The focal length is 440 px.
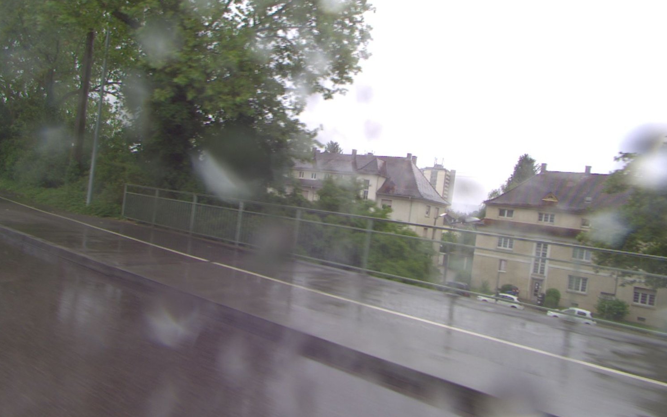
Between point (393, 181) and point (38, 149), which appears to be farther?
point (393, 181)

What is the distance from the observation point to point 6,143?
101 feet

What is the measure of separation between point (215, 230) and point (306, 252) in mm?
2890

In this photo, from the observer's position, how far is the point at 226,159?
1548 cm

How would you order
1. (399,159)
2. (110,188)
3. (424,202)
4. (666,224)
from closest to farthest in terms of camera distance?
(110,188), (666,224), (424,202), (399,159)

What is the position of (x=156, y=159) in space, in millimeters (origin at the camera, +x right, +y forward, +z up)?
(-6421, 15993, 1703)

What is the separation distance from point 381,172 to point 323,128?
4263 centimetres

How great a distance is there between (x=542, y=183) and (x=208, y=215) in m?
48.1

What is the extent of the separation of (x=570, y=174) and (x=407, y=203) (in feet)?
62.2

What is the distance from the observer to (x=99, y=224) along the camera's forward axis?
14117mm

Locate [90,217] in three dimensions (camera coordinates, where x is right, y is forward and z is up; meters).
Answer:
(-8.79, 15.82, -0.33)

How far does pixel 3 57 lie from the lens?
21199mm

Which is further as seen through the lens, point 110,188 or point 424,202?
point 424,202

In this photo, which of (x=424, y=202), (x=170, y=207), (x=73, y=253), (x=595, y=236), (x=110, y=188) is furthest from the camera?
(x=424, y=202)

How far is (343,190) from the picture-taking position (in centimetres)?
1794

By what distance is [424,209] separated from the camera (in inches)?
2281

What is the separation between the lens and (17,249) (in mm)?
8933

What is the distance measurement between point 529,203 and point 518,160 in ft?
97.0

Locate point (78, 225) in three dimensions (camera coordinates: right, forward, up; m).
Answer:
(-7.68, 13.16, -0.48)

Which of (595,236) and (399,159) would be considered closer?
(595,236)

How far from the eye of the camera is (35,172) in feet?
78.9

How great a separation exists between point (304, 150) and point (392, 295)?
362 inches

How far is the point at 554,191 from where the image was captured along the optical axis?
51374 millimetres
